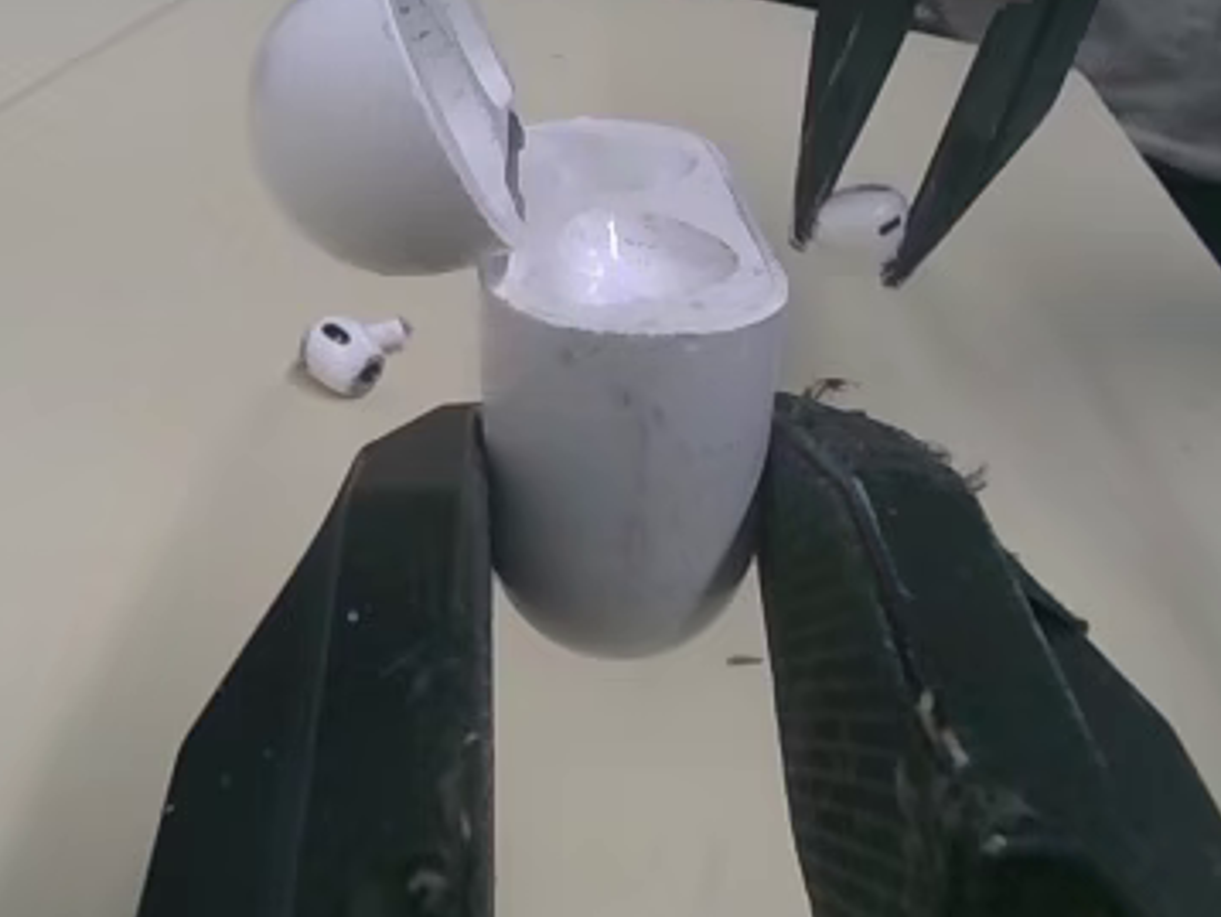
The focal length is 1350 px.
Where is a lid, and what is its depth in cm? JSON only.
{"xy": [383, 93], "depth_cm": 8.5}
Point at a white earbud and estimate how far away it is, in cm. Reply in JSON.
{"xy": [346, 349], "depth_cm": 28.3}
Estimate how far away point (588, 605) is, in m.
0.09
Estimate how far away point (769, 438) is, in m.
0.09
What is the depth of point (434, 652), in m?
0.07
